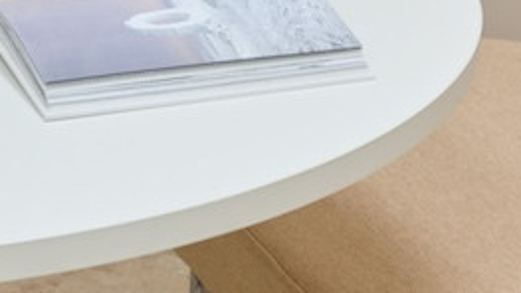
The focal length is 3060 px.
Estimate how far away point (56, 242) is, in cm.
199.6
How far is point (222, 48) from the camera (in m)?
2.231
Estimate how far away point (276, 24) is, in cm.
227.1
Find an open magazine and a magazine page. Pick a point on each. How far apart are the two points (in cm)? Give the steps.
Open magazine: at (141, 14), depth ≈ 225.5 cm
Magazine page: at (171, 26), depth ≈ 224.8 cm
Gap across the image ≈ 2.4 cm
Depth gap = 225.5 - 224.8 = 0.7 cm
Straight-line distance = √(gap across the image² + depth gap²) = √(2.4² + 0.7²) = 2.5 cm
